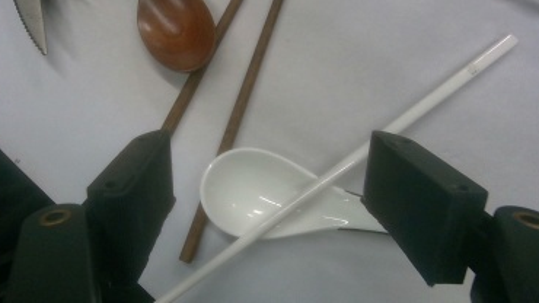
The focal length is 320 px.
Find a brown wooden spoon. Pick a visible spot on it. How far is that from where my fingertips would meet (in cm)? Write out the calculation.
Where the fingertips would meet: at (264, 152), depth: about 11.2 cm
Brown wooden spoon: at (175, 18), depth: about 17.0 cm
Forward = object depth - fingertip depth = 17.0 - 11.2 = 5.8 cm
Right of the fingertips: about -4.3 cm
Down from the fingertips: about -6.8 cm
Total distance = sqrt(forward^2 + right^2 + down^2) = sqrt(5.8^2 + (-4.3)^2 + (-6.8)^2) = 9.9 cm
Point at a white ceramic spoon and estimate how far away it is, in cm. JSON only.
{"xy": [252, 179], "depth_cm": 15.5}
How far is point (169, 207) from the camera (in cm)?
9.8
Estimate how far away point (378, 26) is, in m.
0.18
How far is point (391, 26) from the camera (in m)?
0.18
